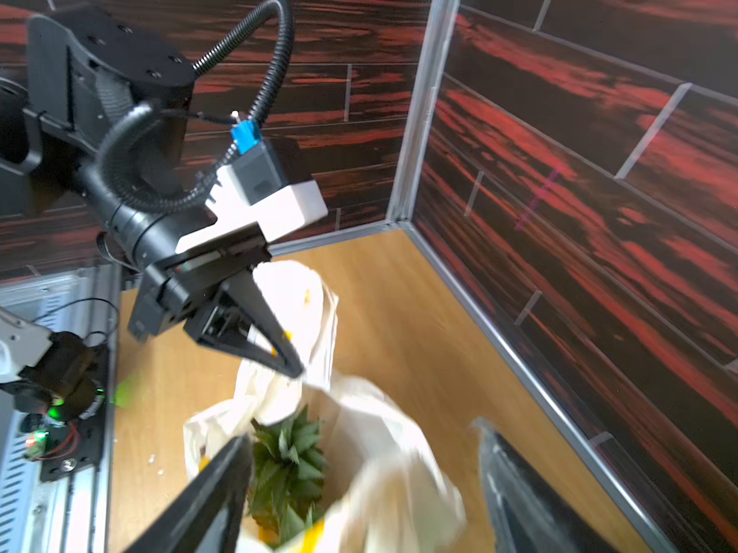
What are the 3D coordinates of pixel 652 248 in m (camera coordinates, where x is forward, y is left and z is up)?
(0.421, -0.372, 0.034)

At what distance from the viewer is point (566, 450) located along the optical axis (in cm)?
55.9

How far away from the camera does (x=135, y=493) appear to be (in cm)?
43.2

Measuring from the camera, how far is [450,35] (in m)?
0.645

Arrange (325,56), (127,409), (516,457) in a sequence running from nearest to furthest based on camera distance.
1. (516,457)
2. (127,409)
3. (325,56)

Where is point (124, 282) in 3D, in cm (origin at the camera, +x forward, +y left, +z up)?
(67.2, 55.0, -1.3)

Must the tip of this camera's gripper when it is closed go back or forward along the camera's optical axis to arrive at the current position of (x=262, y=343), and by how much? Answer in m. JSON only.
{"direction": "forward", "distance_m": 0.129}

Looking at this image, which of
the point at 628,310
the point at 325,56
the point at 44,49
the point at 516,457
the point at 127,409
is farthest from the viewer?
the point at 325,56

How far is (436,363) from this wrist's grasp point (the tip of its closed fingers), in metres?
0.568

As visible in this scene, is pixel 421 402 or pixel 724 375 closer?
pixel 724 375

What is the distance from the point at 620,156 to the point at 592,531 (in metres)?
0.503

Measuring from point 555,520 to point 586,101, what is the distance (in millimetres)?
539

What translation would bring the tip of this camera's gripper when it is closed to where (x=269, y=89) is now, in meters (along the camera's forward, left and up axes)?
(0.073, 0.057, 0.146)

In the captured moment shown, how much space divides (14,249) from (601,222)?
1.048 meters

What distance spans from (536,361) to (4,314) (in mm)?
842

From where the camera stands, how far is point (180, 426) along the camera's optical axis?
1.624 ft

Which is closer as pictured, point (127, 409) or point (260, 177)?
point (260, 177)

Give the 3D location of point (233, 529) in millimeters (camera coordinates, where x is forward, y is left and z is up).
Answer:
(85, 38, -66)

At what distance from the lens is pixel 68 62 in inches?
6.35

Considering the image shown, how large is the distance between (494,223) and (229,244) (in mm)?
575

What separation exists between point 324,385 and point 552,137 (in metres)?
0.508

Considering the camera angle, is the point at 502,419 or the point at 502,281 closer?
the point at 502,419

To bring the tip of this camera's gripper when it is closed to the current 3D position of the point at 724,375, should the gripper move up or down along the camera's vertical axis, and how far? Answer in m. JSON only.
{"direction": "down", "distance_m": 0.062}

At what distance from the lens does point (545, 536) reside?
0.239 ft

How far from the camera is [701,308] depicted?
39.3 cm

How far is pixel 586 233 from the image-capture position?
490 mm

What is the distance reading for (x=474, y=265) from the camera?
2.449ft
